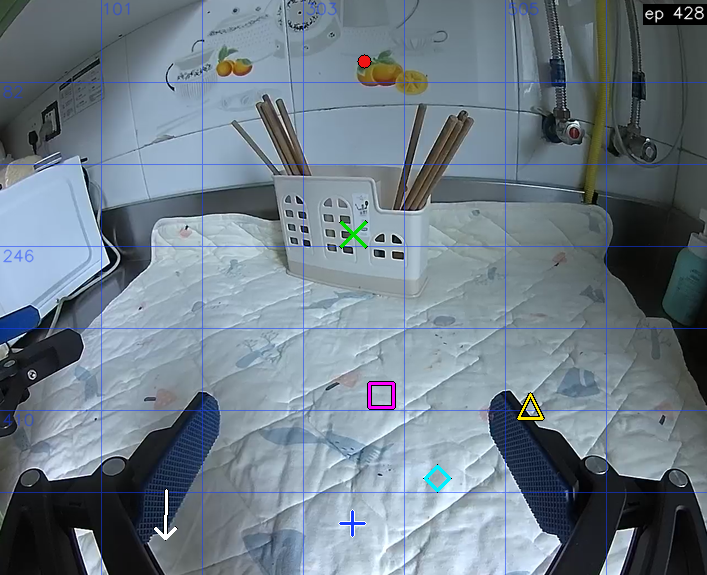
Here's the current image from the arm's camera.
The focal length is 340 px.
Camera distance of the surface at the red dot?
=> 41.0 centimeters
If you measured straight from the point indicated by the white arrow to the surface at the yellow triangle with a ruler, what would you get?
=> 29.8 centimeters
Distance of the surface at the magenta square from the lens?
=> 27.5 centimeters
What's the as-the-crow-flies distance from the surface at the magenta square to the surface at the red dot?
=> 43.3 centimeters
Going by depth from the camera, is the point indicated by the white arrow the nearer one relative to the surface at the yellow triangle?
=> Yes
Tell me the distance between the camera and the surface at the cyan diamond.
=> 20.1 centimeters
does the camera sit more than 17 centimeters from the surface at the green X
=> Yes
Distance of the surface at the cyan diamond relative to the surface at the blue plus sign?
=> 6.5 centimeters
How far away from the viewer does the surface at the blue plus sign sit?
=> 17.8 centimeters
